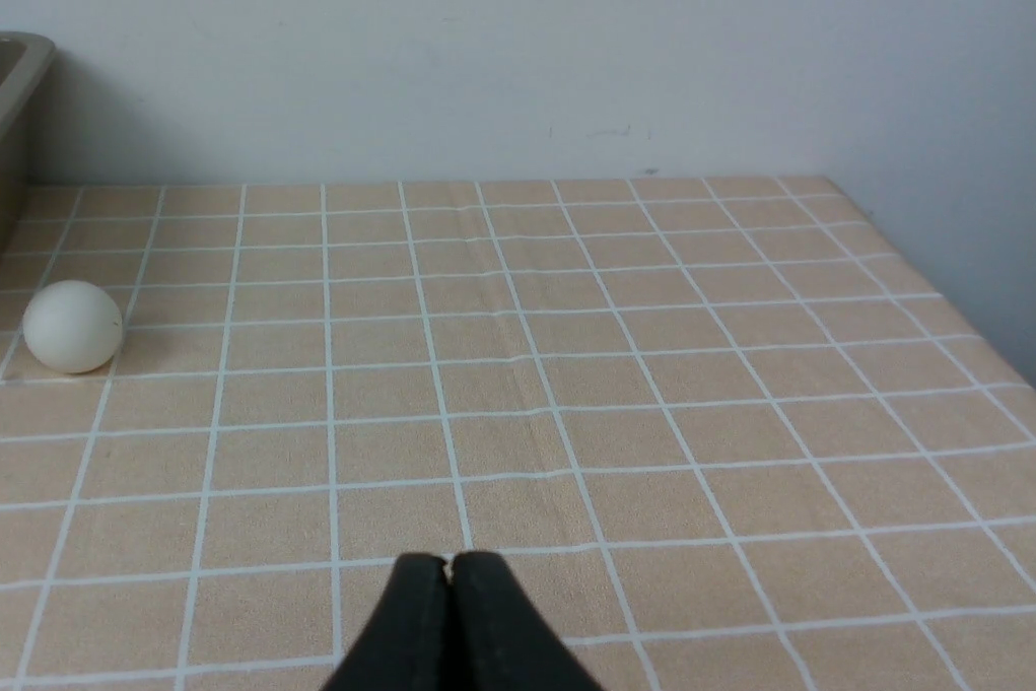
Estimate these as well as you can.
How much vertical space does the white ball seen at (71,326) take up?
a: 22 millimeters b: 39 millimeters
b: 39 millimeters
